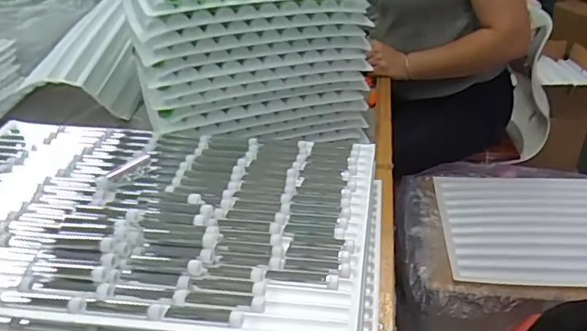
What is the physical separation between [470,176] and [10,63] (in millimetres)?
984

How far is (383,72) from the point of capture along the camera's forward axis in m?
1.056

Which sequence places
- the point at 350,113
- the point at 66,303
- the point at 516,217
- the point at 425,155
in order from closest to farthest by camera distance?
the point at 66,303 → the point at 350,113 → the point at 516,217 → the point at 425,155

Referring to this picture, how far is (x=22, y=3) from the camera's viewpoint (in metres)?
1.109

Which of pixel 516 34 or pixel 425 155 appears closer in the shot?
pixel 516 34

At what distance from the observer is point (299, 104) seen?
2.487 feet

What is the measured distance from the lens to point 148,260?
0.462m

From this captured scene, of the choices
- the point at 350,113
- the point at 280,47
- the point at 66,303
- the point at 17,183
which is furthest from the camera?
the point at 350,113

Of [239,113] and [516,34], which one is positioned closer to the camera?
[239,113]

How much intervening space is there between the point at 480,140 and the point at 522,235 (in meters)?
0.361

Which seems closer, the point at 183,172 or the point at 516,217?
the point at 183,172

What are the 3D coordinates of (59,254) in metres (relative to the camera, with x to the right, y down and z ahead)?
(-0.205, 0.079, 0.471)

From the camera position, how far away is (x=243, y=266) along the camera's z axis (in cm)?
46.2

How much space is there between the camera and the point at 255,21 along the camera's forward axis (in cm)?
66.7

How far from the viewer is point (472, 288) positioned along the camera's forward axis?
830 mm

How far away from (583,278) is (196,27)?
0.757 meters

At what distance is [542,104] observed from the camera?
1184 millimetres

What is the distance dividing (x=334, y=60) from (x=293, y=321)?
43.5 centimetres

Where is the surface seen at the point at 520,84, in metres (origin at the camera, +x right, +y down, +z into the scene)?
(0.657, -0.235, 1.375)

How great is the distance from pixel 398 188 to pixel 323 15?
0.494m

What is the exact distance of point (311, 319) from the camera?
1.341ft

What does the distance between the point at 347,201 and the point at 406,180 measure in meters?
0.590

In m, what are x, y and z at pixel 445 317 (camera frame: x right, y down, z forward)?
(0.260, 0.261, 0.827)
